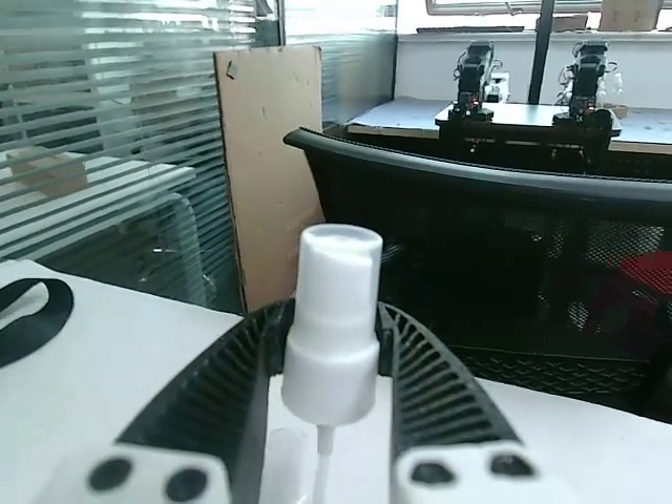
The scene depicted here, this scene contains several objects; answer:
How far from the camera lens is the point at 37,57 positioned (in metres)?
0.73

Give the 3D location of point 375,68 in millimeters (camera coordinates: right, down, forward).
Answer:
(171, -661, 1790)

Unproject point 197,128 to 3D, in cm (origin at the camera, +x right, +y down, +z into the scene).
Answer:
(-29.2, -25.9, 106.0)

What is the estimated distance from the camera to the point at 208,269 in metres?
1.19

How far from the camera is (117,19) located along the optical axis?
2.701 ft

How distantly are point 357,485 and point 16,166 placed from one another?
70.3 cm

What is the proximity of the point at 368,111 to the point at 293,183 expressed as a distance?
0.88 m

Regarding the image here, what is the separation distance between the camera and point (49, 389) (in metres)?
0.47

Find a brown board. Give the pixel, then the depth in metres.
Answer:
(275, 169), 0.987 metres

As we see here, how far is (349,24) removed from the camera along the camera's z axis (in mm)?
1526

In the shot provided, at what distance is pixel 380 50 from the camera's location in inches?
70.72

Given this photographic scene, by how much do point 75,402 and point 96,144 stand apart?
1.822 ft

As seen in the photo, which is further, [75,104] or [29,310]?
[75,104]

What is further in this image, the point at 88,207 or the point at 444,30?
the point at 444,30

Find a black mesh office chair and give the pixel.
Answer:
(504, 264)

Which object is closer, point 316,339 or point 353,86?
point 316,339

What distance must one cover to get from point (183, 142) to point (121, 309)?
538mm

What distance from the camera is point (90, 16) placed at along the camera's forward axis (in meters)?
0.78

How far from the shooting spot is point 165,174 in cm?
101.4
